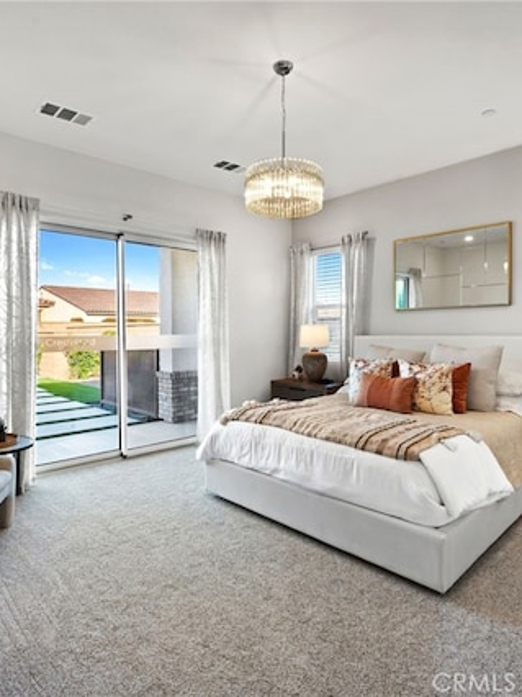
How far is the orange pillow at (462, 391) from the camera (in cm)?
364.5
